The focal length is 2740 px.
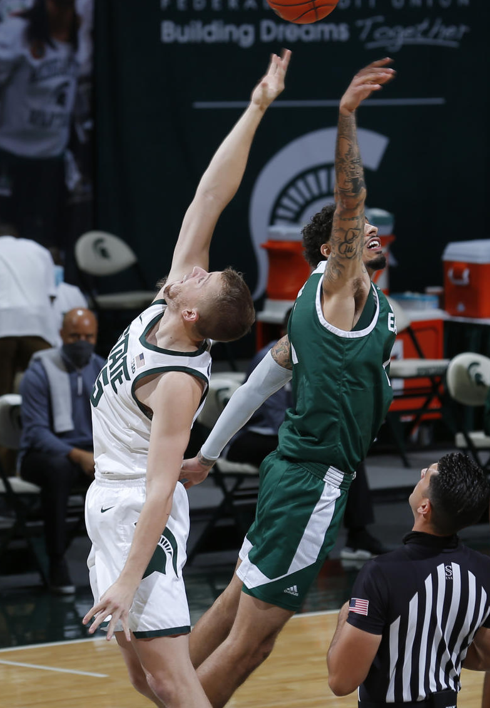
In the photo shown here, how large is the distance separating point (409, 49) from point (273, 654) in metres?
13.7

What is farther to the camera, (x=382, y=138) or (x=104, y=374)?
(x=382, y=138)

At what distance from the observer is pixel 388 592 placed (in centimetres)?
654

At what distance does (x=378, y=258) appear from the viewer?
8.31 meters

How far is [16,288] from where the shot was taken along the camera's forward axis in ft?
58.8

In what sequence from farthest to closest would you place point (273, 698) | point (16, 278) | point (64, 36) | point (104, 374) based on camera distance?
point (64, 36) → point (16, 278) → point (273, 698) → point (104, 374)

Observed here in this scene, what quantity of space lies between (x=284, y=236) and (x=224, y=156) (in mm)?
12544

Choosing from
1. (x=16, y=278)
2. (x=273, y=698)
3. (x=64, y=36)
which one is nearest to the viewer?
(x=273, y=698)

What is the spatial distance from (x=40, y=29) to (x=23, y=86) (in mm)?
495

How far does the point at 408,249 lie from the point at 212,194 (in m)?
17.2

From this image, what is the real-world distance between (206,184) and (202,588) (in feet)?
18.7

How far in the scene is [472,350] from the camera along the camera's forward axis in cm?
2082

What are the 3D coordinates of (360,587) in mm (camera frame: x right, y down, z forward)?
(274, 556, 6532)

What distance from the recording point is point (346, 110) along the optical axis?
24.3 ft

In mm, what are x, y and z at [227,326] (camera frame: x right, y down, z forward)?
(-46, -72, 7211)

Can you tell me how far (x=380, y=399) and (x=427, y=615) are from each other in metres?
1.61

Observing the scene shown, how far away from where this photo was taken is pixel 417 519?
6.83 metres

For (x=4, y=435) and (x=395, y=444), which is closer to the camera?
(x=4, y=435)

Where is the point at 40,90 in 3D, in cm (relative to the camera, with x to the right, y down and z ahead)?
(-170, -220, 2286)

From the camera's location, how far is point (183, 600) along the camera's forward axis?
722cm

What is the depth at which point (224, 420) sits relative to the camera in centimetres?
849

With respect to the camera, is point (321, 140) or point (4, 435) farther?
point (321, 140)

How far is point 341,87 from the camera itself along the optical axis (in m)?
24.6
